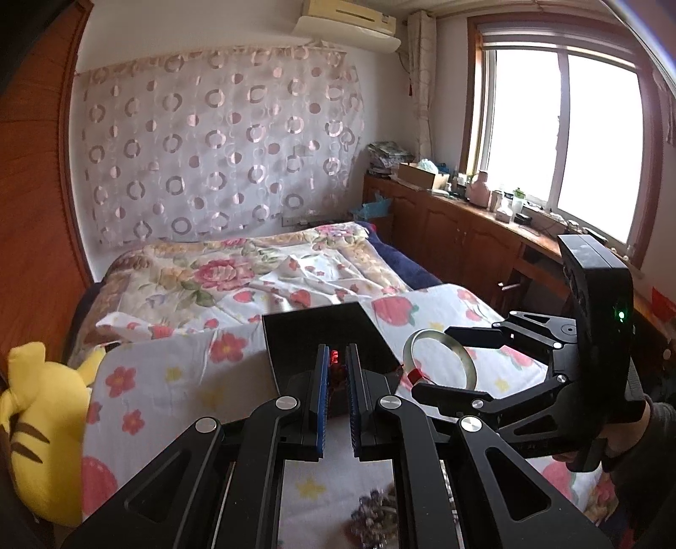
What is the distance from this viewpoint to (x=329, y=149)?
1.888 meters

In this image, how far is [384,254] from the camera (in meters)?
1.243

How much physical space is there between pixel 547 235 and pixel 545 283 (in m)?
0.394

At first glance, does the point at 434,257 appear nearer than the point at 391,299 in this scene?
No

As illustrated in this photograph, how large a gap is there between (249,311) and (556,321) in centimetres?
79.8

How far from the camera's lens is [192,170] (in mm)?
1523

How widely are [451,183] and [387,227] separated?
0.614 metres

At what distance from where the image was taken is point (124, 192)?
4.329 feet

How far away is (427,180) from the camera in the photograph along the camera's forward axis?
161.8cm

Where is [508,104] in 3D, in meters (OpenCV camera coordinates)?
(1.265, -1.361, 1.249)

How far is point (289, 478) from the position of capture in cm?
19.0

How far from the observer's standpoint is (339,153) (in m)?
1.942

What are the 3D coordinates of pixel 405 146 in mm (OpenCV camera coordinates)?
(615, -1275, 2048)

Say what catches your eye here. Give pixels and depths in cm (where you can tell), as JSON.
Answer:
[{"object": "box", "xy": [325, 325], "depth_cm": 32.7}, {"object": "yellow plush toy", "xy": [47, 422]}]

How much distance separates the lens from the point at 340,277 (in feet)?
3.363

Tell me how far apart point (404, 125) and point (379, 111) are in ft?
0.864

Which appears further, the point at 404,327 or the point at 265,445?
the point at 404,327

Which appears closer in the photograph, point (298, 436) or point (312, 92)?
point (298, 436)
